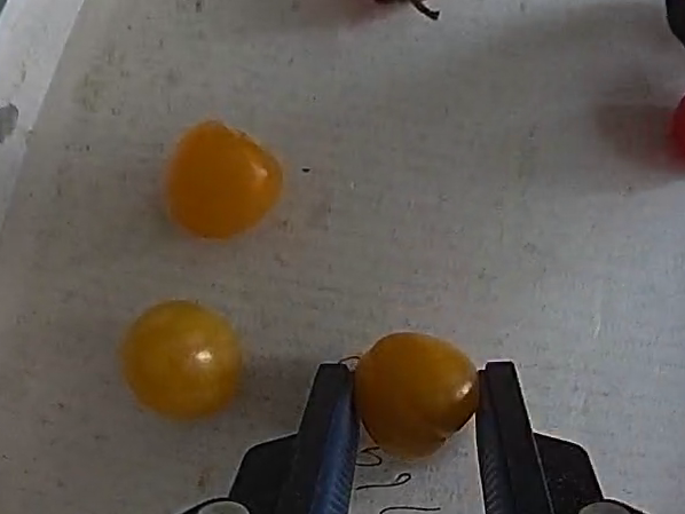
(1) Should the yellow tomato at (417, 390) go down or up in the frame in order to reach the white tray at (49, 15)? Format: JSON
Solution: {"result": "up"}
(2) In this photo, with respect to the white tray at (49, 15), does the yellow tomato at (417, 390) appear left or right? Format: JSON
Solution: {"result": "right"}
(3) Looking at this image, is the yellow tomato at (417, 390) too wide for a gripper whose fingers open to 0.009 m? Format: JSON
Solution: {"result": true}
